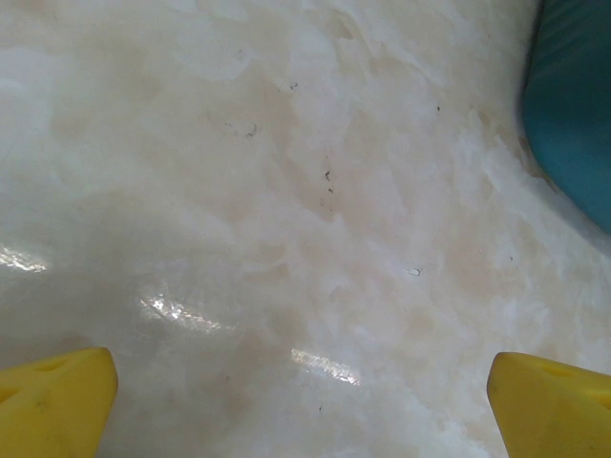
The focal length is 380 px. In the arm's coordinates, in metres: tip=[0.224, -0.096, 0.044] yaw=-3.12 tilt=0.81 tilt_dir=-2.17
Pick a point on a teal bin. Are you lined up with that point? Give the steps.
Teal bin: pixel (567, 94)
Going straight down, the gripper lands at: (247, 352)
Error right in the picture ≈ 0.155 m
Error up in the picture ≈ 0.120 m
Picture right, in the arm's axes = (cos(yaw), sin(yaw)) = (cos(-3.12), sin(-3.12)) = (-1.000, -0.022)
Picture up, in the arm's axes = (-sin(yaw), cos(yaw)) = (0.022, -1.000)
Move = error right × picture right + error up × picture up = 0.155 × (-1.000, -0.022) + 0.120 × (0.022, -1.000) = (-0.152, -0.123) m
New position = tip + move = (0.224, -0.096) + (-0.152, -0.123) = (0.072, -0.219) m
Distance to move = √((-0.152)² + (-0.123)²) = 0.196 m
Lined up (within 0.02 m)? 0.196 ≥ 0.02, so no
